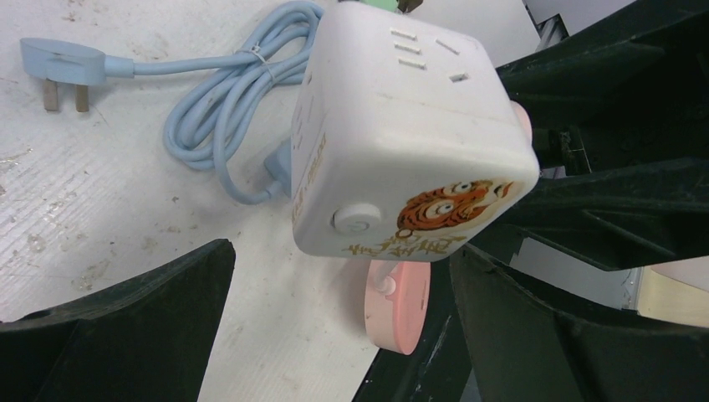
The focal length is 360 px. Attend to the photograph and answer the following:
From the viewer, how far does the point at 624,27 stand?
0.120 m

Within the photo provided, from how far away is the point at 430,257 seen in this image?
0.402 ft

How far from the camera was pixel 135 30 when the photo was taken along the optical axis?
237 millimetres

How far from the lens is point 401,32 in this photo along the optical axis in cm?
9.8

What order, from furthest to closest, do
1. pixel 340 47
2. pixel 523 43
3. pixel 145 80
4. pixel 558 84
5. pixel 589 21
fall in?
pixel 589 21
pixel 523 43
pixel 145 80
pixel 558 84
pixel 340 47

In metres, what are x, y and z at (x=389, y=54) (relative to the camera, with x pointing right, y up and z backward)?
(0.009, 0.038, -0.090)

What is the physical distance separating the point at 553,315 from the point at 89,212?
0.803ft

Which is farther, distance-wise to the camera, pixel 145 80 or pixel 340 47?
pixel 145 80

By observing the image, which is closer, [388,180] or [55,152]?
[388,180]

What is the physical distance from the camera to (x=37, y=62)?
0.180m

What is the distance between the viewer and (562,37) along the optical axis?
63.9cm

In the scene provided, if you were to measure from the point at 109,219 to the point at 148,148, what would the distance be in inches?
2.02

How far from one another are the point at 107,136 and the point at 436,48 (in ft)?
0.705

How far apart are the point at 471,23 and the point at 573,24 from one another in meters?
0.295

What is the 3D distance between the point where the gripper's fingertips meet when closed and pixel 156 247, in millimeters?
150

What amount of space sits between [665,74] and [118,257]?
29.0 centimetres

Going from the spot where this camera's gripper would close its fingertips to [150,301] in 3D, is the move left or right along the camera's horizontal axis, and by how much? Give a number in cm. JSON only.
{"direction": "left", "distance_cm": 4.6}

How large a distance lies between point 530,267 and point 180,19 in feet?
1.660

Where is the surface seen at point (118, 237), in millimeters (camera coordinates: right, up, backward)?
(-146, -20, -223)

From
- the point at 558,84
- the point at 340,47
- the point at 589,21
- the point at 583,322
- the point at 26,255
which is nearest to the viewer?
the point at 583,322

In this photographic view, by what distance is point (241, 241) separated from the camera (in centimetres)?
26.9

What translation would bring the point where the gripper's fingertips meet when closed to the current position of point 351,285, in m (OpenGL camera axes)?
(0.004, -0.055, -0.177)

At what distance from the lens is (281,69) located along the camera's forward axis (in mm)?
280

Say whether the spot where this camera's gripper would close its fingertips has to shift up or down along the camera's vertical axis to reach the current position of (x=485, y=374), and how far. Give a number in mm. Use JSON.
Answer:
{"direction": "down", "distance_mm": 34}

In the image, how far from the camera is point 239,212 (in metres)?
0.270

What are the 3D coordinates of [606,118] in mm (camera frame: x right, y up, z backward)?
(112, 38, -158)

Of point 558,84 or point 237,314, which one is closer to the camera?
point 558,84
